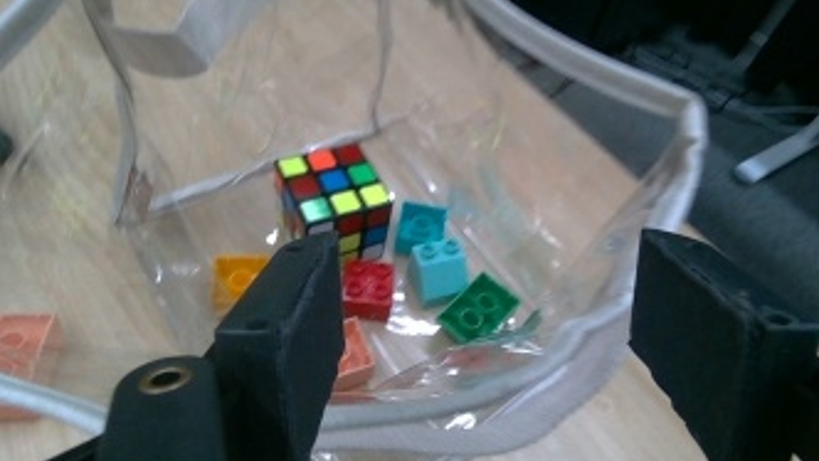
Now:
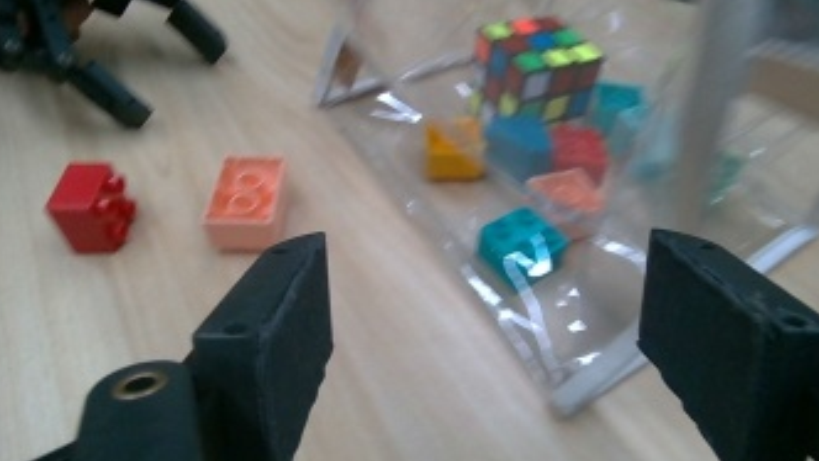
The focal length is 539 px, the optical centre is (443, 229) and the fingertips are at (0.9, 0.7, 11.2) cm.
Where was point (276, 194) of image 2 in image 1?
[41, 352]
